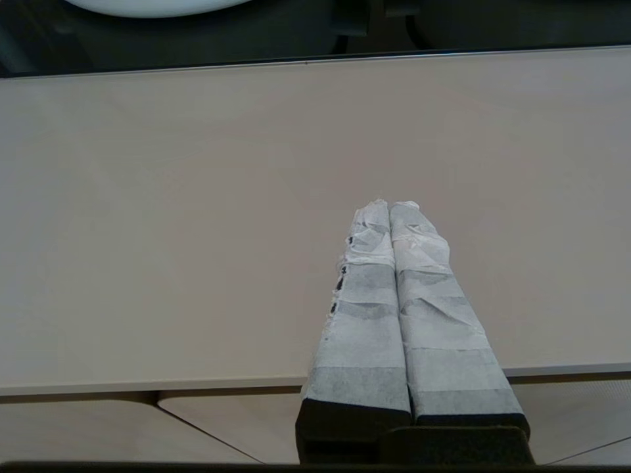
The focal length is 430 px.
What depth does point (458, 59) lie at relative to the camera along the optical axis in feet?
1.21

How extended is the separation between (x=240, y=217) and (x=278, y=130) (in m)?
0.09

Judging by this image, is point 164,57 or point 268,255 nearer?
point 268,255

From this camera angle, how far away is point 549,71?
351 millimetres

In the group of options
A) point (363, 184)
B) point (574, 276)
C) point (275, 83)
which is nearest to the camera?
point (574, 276)

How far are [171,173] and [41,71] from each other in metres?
0.20

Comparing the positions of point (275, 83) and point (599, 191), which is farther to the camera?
point (275, 83)

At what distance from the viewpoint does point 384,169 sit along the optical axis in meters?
0.30

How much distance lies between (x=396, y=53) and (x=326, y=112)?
9.8 cm

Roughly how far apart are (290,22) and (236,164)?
0.633 feet

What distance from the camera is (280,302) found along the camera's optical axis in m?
0.24

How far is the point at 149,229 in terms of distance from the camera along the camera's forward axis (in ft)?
0.94

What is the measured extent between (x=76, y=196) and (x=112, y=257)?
6.6 cm

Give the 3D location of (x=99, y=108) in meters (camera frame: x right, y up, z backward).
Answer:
(-0.176, 0.105, -0.367)

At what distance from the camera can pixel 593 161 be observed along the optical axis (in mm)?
286

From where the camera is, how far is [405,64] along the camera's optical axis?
0.37 metres

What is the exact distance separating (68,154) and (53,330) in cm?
14.8

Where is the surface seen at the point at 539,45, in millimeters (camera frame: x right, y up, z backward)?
(201, 172, -367)

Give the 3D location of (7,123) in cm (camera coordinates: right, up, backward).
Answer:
(-24.7, 9.1, -36.6)

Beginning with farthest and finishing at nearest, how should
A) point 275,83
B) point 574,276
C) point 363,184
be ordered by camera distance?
1. point 275,83
2. point 363,184
3. point 574,276

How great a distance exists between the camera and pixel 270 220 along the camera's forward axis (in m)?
0.28

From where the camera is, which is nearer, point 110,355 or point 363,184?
point 110,355

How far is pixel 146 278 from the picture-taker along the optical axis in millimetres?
266
